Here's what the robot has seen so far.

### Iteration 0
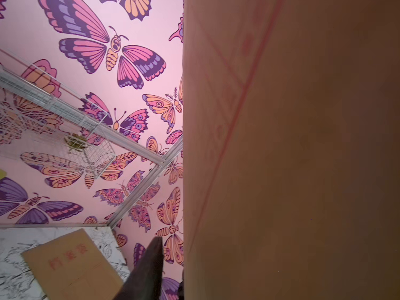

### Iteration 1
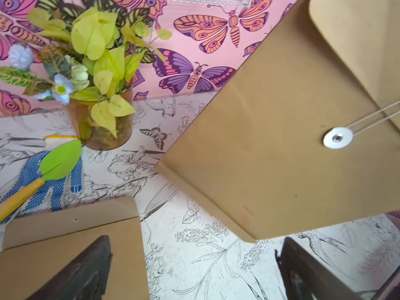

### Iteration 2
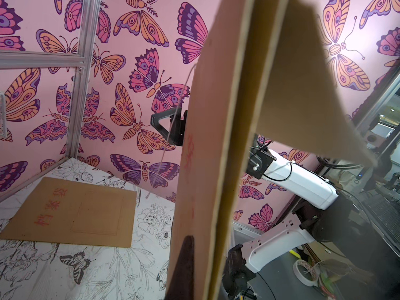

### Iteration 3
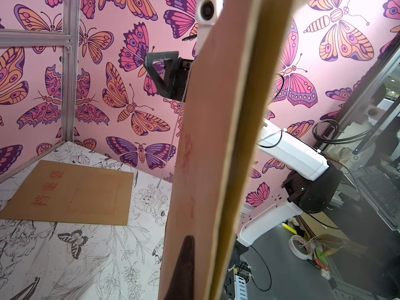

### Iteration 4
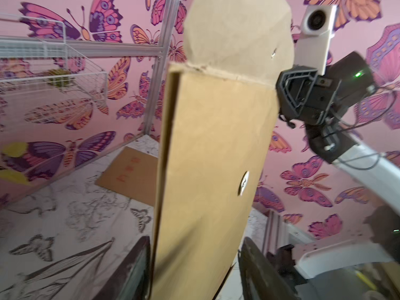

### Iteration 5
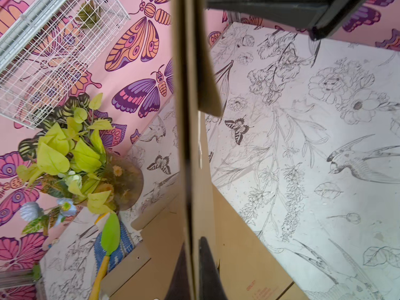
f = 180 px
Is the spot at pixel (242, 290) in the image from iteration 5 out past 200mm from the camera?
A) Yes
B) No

A) Yes

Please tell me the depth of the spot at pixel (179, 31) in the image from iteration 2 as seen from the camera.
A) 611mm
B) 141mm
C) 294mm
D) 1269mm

A) 611mm

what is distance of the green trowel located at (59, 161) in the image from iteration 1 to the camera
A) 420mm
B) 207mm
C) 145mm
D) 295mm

A) 420mm

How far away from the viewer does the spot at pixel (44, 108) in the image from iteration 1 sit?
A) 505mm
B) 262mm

A) 505mm

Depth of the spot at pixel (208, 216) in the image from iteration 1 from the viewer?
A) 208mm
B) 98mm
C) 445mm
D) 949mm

C) 445mm

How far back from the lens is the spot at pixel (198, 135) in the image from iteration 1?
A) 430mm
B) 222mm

B) 222mm

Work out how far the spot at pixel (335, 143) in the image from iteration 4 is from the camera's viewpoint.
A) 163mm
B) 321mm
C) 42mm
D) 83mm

B) 321mm

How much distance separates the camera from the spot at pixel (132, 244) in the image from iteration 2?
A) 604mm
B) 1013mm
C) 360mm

A) 604mm

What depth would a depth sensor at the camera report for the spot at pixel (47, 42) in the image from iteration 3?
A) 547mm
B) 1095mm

A) 547mm

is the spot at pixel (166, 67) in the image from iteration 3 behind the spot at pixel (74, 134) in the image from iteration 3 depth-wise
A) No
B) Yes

A) No

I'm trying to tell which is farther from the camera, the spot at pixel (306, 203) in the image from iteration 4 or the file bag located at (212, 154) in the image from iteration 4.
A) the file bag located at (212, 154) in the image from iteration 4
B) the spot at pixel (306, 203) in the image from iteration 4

B) the spot at pixel (306, 203) in the image from iteration 4

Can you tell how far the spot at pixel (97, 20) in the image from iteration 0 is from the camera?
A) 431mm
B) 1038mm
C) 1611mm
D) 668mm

A) 431mm

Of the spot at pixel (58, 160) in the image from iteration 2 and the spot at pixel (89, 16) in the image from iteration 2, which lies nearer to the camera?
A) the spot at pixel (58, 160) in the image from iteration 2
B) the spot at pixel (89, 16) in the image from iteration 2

B) the spot at pixel (89, 16) in the image from iteration 2

